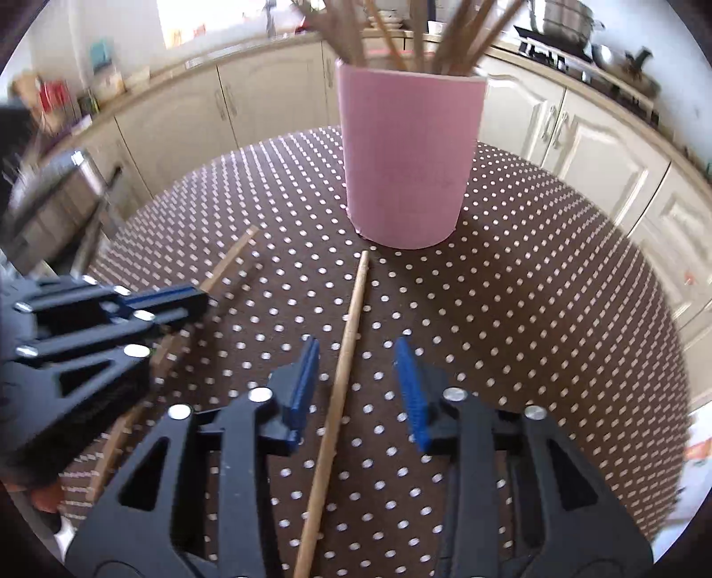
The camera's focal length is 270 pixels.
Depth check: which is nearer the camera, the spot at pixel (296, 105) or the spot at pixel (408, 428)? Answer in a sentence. Of the spot at pixel (408, 428) and the spot at pixel (296, 105), the one nearer the lens is the spot at pixel (408, 428).
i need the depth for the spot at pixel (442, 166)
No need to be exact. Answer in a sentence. The spot at pixel (442, 166) appears at a camera distance of 5 inches.
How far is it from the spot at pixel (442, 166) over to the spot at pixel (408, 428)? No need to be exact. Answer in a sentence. The distance from the spot at pixel (442, 166) to the spot at pixel (408, 428) is 5 inches.
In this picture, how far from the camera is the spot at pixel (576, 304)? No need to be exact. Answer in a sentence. Measured from the camera, the spot at pixel (576, 304) is 5 inches away.
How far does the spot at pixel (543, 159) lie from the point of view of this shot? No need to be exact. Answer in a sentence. The camera sees the spot at pixel (543, 159) at a depth of 29 inches.
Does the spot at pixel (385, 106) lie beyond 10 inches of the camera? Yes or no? No.
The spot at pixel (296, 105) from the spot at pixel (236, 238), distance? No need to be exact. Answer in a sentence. The distance separating the spot at pixel (296, 105) and the spot at pixel (236, 238) is roughly 41 inches.
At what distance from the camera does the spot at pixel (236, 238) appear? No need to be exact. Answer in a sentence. The spot at pixel (236, 238) sits 7 inches from the camera.
